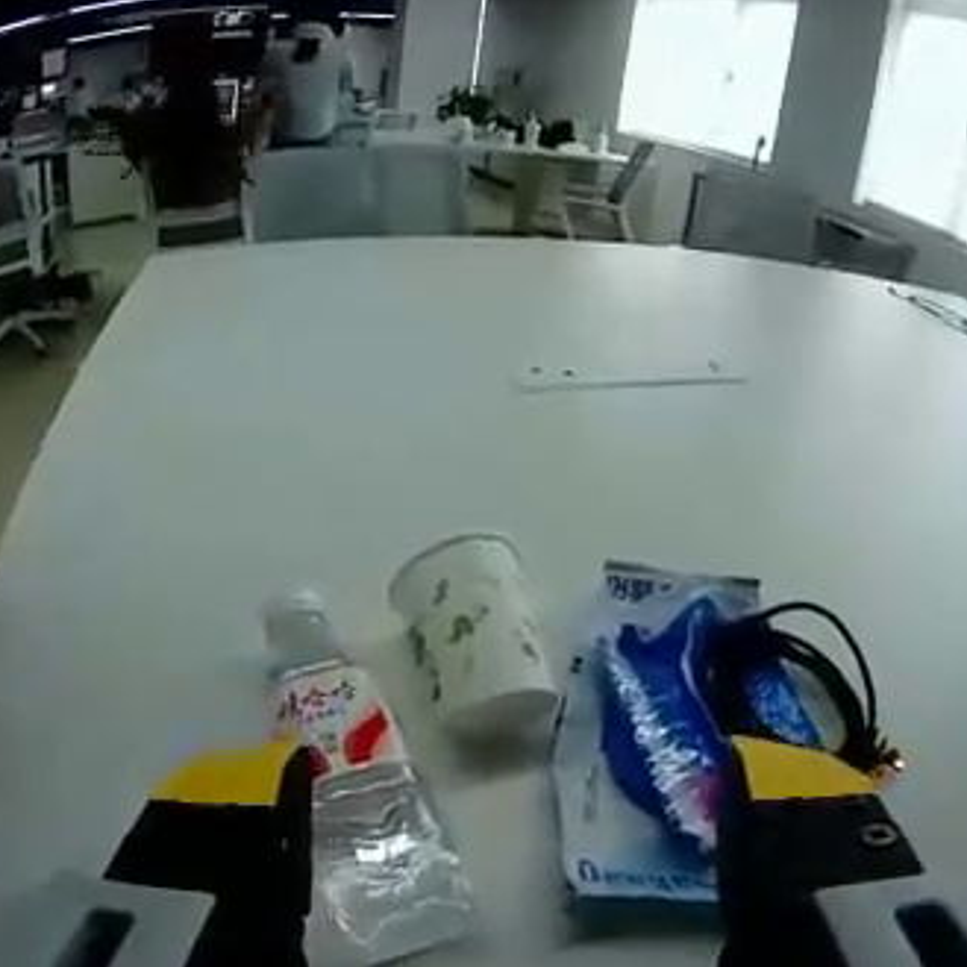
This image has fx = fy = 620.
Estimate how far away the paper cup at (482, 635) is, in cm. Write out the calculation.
Real span ≈ 5.6 cm
Edges: (415, 658), (532, 619)
Apparent span = √((532 - 415)² + (658 - 619)²) = 123 px
Distance = focal length · real span / apparent span = 620 · 5.6 / 123 = 28.2 cm
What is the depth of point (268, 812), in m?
0.088
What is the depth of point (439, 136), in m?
3.158
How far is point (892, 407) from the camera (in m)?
0.701
